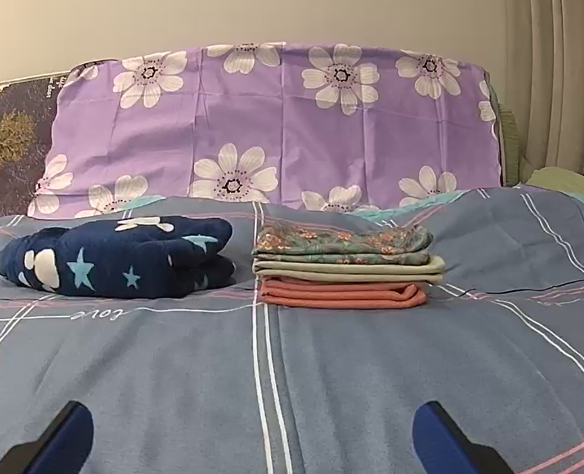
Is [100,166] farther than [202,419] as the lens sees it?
Yes

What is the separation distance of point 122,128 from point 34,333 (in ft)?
2.820

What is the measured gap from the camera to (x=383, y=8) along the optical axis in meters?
1.228

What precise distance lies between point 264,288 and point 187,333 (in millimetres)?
104

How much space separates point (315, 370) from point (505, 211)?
2.095 feet

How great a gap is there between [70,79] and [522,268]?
135.8 centimetres

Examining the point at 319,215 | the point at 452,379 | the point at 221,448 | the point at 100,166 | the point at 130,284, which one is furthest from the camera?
the point at 100,166

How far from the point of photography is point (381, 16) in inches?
48.56

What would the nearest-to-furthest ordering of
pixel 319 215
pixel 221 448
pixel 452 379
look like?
pixel 221 448, pixel 452 379, pixel 319 215

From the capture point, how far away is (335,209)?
1.021 meters

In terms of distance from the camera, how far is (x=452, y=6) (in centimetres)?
125.5

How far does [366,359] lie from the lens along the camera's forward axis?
34.9 centimetres

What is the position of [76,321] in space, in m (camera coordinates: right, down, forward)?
(-0.241, 0.089, 0.390)

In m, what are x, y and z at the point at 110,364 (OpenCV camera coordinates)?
(-0.163, 0.113, 0.317)

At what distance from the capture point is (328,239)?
1.597ft

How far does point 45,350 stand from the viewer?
32.8 centimetres

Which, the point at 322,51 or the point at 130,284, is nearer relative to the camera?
the point at 130,284

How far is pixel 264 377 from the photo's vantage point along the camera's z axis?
12.83 inches

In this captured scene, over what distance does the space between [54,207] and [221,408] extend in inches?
37.35

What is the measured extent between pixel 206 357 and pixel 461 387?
234 mm

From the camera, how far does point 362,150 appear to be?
1.136 meters

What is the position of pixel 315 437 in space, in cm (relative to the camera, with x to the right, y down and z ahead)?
(2.0, 14.6, 26.4)

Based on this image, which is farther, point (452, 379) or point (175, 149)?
point (175, 149)
